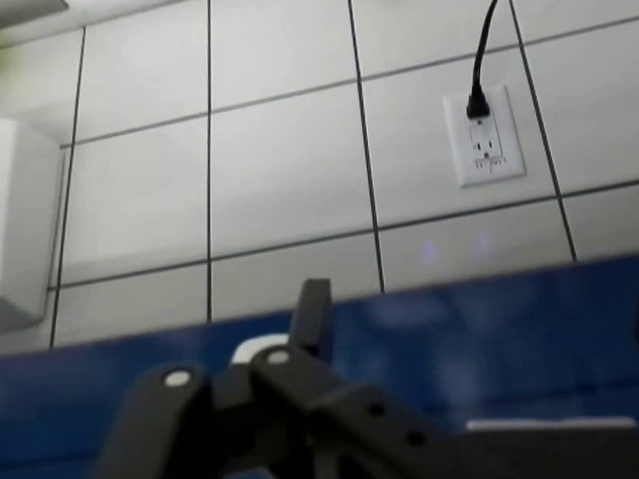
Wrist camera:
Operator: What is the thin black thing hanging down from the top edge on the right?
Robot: It is a power cord with a plug on its end.
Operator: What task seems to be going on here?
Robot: Unclear; perhaps moving a gripper around
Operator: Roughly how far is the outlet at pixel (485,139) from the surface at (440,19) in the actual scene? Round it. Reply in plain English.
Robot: The distance separating the outlet at pixel (485,139) and the surface at (440,19) is roughly 18 centimeters.
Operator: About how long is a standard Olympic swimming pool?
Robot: 50 meters
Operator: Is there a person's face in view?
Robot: No
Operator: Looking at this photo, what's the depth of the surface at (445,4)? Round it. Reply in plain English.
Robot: From the look of it, the surface at (445,4) is 71 centimeters from the camera.
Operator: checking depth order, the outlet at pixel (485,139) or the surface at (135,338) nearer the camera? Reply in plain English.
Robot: From the camera's viewpoint, the closer of the outlet at pixel (485,139) and the surface at (135,338) is the surface at (135,338).
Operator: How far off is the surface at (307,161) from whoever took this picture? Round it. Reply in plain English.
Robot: In this image, the depth of the surface at (307,161) is roughly 70 centimeters.
